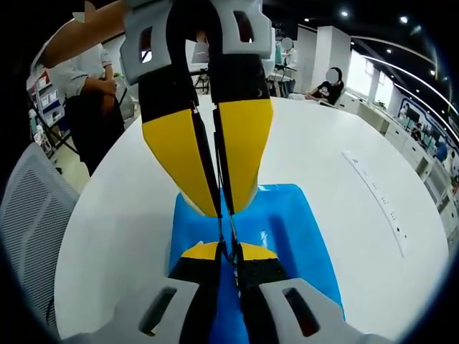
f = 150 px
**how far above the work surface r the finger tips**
2.8cm

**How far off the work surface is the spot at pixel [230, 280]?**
0.0cm

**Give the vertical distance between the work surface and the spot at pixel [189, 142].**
13.0cm

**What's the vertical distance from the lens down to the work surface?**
15.9cm

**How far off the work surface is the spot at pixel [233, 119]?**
13.7cm

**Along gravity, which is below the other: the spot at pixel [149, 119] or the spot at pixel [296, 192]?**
The spot at pixel [296, 192]

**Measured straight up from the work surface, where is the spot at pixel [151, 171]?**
0.0cm

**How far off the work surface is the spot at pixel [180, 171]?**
12.0cm

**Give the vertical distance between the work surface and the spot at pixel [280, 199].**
3.5cm

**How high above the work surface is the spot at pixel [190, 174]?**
11.9cm

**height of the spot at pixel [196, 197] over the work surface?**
10.9cm

